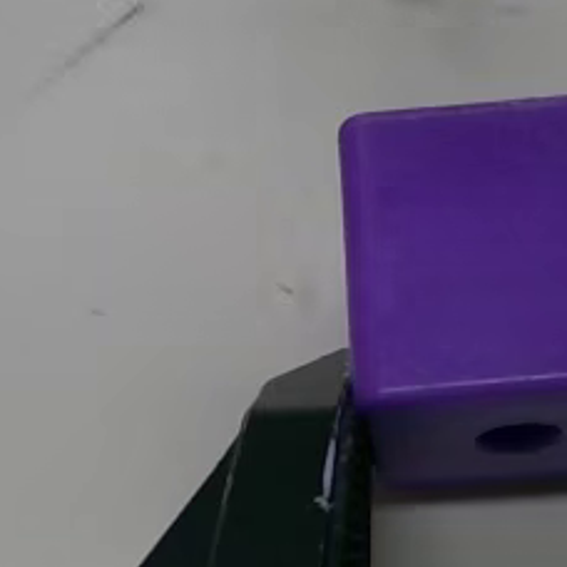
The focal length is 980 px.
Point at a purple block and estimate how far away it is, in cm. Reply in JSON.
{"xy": [518, 324], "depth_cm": 8.0}
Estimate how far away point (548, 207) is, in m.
0.085
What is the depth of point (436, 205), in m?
0.086
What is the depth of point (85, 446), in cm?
10.5
